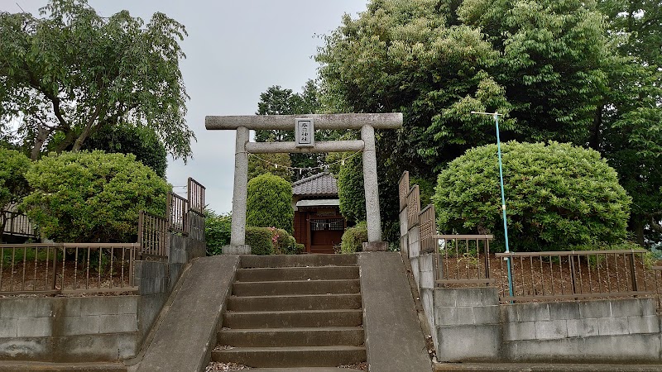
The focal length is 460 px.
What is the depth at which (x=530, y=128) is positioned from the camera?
11.6 metres

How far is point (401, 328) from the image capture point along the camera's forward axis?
643 cm

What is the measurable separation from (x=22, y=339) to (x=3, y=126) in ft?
24.4

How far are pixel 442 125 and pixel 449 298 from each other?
20.6 feet

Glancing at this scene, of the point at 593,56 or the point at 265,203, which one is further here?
the point at 265,203

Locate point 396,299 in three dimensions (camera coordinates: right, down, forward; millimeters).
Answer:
(1010, 1748, 7129)

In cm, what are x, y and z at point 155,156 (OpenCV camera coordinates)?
(-611, -102, 1612)

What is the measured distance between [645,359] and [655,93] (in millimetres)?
9314

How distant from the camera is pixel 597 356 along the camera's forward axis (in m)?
6.02

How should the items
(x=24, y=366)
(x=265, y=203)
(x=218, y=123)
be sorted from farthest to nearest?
(x=265, y=203)
(x=218, y=123)
(x=24, y=366)

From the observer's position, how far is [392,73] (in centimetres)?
1276

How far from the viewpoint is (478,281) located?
236 inches

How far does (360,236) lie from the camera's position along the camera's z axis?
12.9 metres

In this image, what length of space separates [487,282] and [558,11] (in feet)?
28.2

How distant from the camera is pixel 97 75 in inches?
418

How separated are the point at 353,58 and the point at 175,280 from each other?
7856mm

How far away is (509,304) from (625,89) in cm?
974

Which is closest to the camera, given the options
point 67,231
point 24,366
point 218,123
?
point 24,366

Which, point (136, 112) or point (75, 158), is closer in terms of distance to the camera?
point (75, 158)

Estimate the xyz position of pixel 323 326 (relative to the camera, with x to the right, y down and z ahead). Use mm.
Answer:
(-118, 2115, 6957)

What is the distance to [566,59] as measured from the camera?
11414mm

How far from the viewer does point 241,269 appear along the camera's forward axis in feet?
27.4

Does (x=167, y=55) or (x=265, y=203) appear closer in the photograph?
(x=167, y=55)
